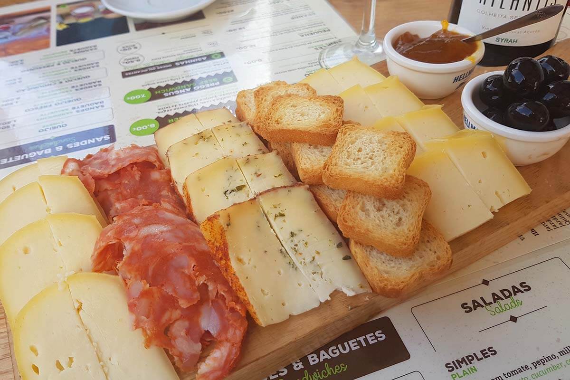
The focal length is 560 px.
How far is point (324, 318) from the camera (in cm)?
28.8
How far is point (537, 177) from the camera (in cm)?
34.5
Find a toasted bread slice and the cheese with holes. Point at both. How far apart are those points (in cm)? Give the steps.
Toasted bread slice: at (403, 268), depth ≈ 29.4 cm
Cheese with holes: at (257, 264), depth ≈ 29.0 cm
Offset across the image ≈ 7.7 cm
Depth offset = 29.4 − 29.0 = 0.4 cm
Total distance = √(offset across the image² + depth offset²) = √(7.7² + 0.4²) = 7.7 cm
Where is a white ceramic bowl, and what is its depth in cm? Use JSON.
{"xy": [429, 72], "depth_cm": 37.6}
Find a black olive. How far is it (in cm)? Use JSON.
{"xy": [527, 116], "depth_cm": 31.8}
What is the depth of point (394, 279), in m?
0.289
